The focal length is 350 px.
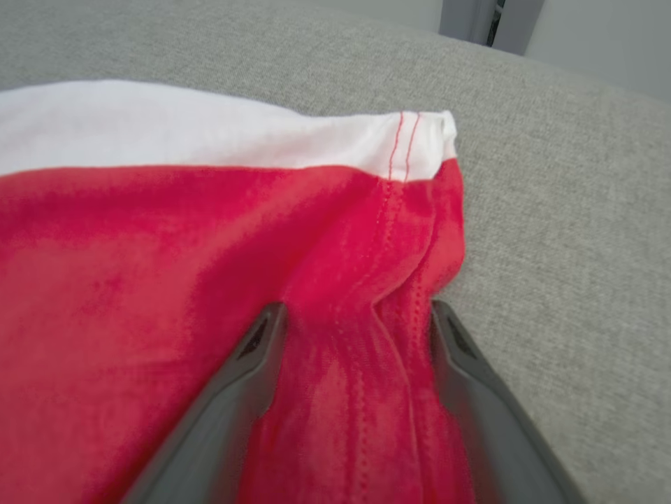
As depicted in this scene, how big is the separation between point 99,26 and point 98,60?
0.04 meters

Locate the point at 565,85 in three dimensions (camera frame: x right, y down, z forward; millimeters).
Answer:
(85, -62, 127)

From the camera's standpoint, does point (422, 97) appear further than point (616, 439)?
Yes

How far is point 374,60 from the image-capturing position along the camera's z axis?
0.468ft

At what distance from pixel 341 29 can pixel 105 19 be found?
0.13 meters

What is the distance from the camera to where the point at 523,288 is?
0.09 m

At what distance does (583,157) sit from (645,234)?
30 millimetres

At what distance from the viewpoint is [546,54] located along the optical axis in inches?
16.44

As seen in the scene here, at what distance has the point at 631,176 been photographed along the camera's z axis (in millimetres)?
102

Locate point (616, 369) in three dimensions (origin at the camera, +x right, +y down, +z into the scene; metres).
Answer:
(0.067, 0.028, 0.076)

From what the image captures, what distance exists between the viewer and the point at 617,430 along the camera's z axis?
7.0 cm

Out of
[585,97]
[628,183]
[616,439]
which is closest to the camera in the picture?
[616,439]

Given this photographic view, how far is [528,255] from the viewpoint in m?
0.09

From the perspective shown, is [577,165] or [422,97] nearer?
[577,165]

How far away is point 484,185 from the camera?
106mm

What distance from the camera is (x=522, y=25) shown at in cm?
40.3

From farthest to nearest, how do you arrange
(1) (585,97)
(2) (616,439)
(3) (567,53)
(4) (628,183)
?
1. (3) (567,53)
2. (1) (585,97)
3. (4) (628,183)
4. (2) (616,439)

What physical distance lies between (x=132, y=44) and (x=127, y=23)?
0.02 metres

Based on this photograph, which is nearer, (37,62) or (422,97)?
(422,97)

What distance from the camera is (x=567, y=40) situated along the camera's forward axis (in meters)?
0.40

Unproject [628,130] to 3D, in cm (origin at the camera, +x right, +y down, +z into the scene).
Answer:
(9.8, -4.1, 11.3)

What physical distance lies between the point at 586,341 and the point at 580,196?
0.04 metres
